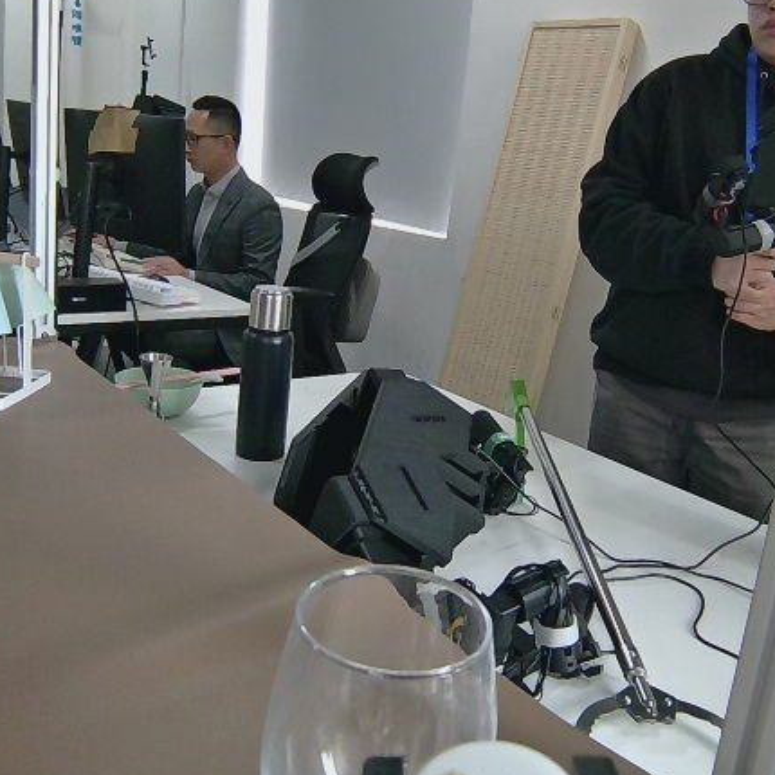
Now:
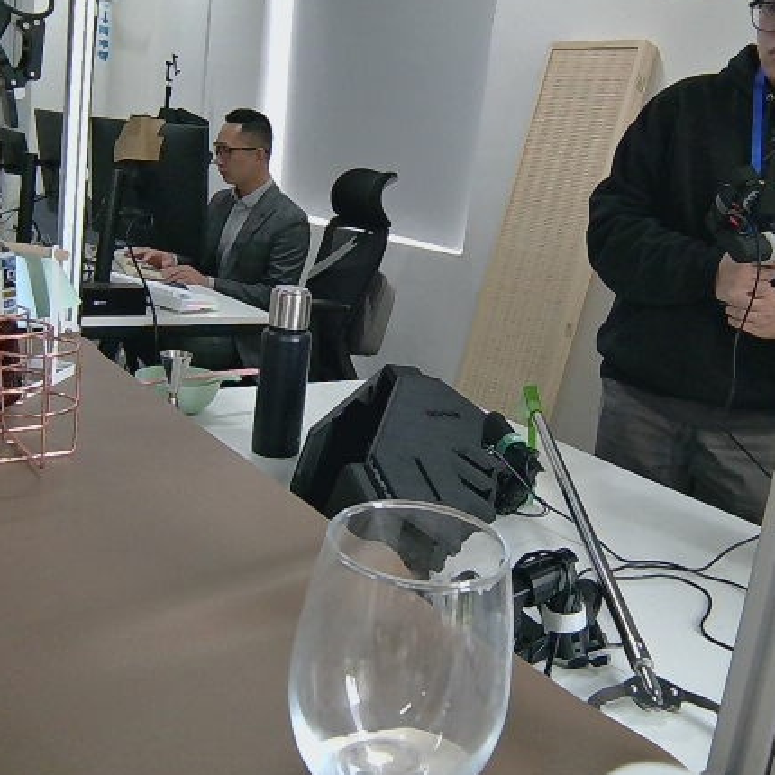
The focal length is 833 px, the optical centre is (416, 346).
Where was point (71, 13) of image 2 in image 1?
[35, 0]
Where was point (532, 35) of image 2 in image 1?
[513, 13]
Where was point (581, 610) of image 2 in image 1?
[572, 623]
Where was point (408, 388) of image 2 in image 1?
[392, 393]
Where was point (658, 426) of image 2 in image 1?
[647, 416]
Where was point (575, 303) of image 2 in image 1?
[562, 287]
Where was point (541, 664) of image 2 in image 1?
[534, 677]
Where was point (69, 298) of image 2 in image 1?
[43, 304]
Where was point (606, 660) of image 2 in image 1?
[599, 670]
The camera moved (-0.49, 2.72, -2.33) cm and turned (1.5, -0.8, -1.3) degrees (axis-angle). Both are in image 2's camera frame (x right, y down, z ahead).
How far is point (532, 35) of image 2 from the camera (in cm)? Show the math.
Match in image 1: (513, 13)
Lens distortion: small
Corrected for the turn = (513, 13) rotated by (-1.5, 0.8, 1.3) degrees = (531, 40)
Shift in y = 40 - 35 = 5 px, too small to triangulate
Estimated depth ≈ 306.2 cm
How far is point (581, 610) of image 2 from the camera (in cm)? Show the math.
Match in image 1: (572, 623)
Lens distortion: small
Corrected for the turn = (572, 623) rotated by (-1.5, 0.8, 1.3) degrees = (579, 652)
Shift in y = 652 - 610 = 42 px
Pixels from centre = 652 - 346 = 306 px
Depth = (focal length × move down - pixels from centre × move ahead) / shift = (833 × 2.72 - 306 × (-2.33)) / 42 = (2265.76 - (-712.98)) / 42 = 2978.74 / 42 = 70.9 cm
